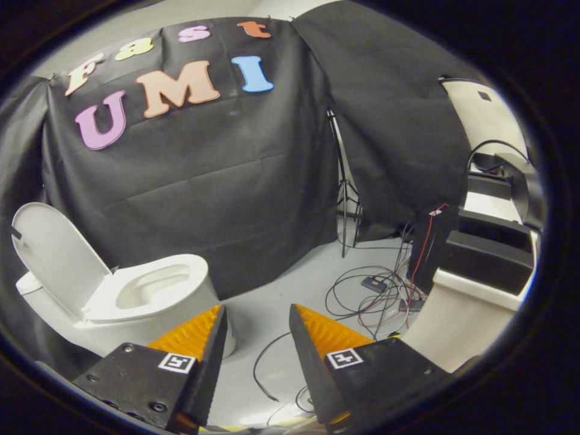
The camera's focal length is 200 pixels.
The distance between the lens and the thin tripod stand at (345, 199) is 47.5 inches.
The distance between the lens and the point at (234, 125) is 29.5 inches.
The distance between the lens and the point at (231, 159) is 30.3 inches.
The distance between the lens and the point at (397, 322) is 22.3 inches.
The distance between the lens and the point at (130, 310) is 12.7 inches.
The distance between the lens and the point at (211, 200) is 30.3 inches.
